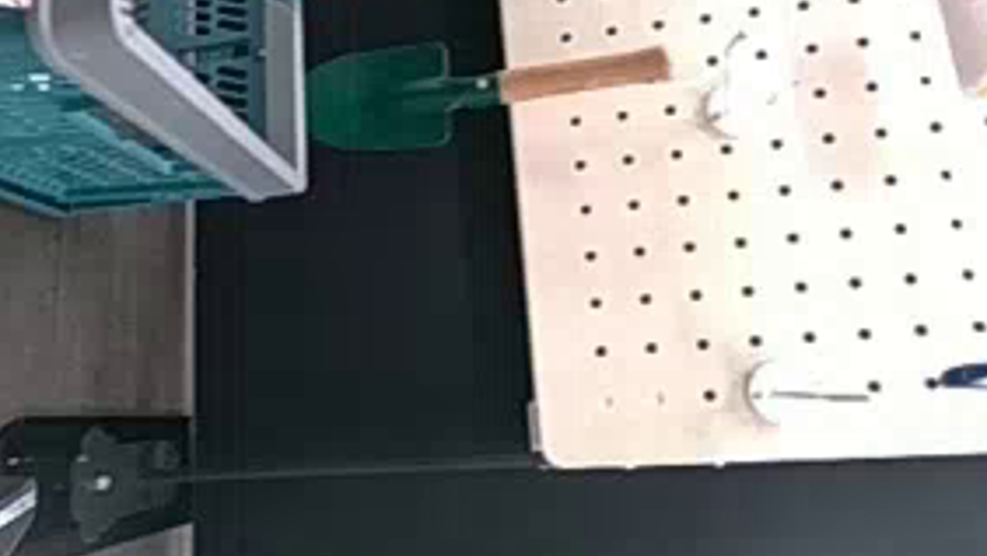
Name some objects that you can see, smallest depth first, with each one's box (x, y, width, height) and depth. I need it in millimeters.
white plastic hook: [746, 360, 129, 67]; 429 mm
green garden trowel: [308, 42, 364, 108]; 436 mm
white plastic hook: [704, 31, 80, 109]; 468 mm

